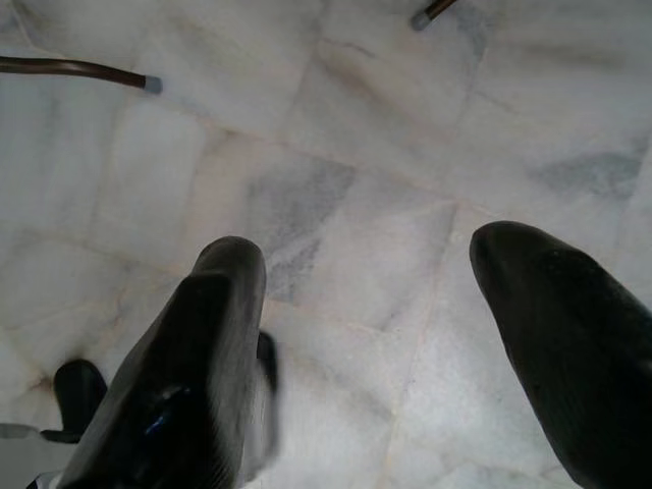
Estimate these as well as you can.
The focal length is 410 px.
depth at the spot at pixel (550, 163) (cm) = 69.4
the spot at pixel (98, 275) camera depth (cm) = 64.7
straight-line distance the spot at pixel (98, 275) to the marble floor @ (336, 205) (cm) = 39.6
the marble floor @ (336, 205) depth from viewpoint (cm) = 67.2
